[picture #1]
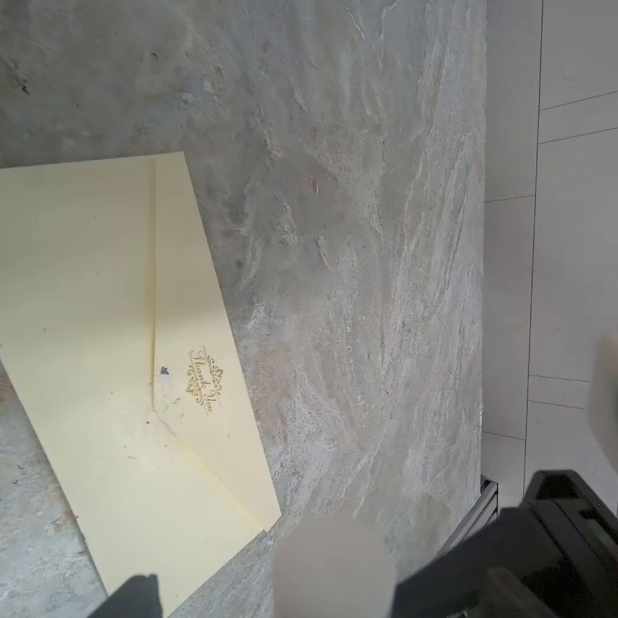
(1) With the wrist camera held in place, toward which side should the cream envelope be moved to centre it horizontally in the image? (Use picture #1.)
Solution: right
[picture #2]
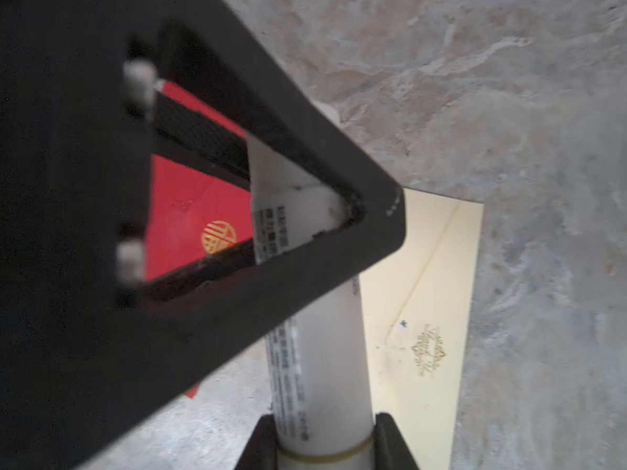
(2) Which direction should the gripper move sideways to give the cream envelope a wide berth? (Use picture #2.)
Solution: left
